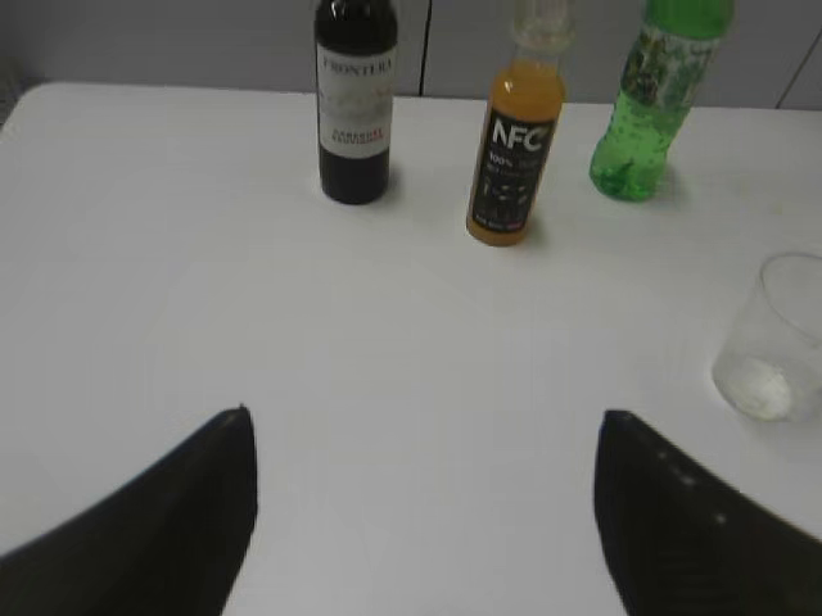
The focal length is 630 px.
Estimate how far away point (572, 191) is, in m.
0.578
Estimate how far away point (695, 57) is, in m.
0.468
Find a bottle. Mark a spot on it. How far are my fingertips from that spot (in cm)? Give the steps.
Where the fingertips would meet: at (426, 459), depth ≈ 12.0 cm
Bottle: at (683, 31), depth ≈ 45.5 cm
Ahead = object depth - fingertip depth = 45.5 - 12.0 = 33.5 cm
Right of the fingertips ≈ 19.0 cm
Down from the fingertips ≈ -21.7 cm
Distance = √(ahead² + right² + down²) = √(33.5² + 19.0² + (-21.7)²) = 44.2 cm
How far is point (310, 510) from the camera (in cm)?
37.0
